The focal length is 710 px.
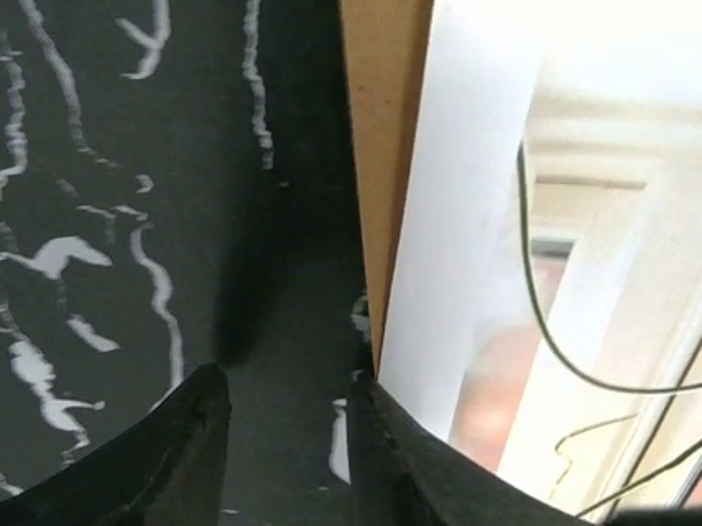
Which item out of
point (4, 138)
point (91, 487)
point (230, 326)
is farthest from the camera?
point (230, 326)

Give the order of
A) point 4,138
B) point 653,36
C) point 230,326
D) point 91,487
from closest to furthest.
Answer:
point 91,487 < point 653,36 < point 4,138 < point 230,326

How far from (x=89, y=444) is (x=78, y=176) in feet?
0.248

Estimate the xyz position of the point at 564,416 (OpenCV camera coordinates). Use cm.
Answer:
(4.1, 3.0, 14.0)

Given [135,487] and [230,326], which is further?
[230,326]

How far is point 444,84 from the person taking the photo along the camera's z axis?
10.8 cm

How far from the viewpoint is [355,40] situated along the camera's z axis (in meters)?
0.107

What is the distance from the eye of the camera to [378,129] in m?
0.114

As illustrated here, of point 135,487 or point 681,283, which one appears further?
point 681,283

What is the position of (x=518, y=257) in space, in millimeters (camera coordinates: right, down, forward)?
(28, -1, 123)

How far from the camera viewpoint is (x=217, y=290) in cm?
13.7

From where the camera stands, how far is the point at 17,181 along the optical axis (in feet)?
0.414

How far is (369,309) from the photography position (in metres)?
0.134

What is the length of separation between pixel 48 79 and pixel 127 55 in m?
0.015

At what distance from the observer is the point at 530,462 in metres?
0.149

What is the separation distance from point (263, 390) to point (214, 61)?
0.072 meters

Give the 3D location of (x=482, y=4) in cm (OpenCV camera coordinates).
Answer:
(1.8, -3.6, 10.2)

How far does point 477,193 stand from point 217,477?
0.209 ft

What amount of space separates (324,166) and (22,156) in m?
0.054

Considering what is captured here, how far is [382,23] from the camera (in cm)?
10.5

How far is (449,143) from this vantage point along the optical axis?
113mm

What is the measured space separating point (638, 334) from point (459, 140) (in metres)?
0.048
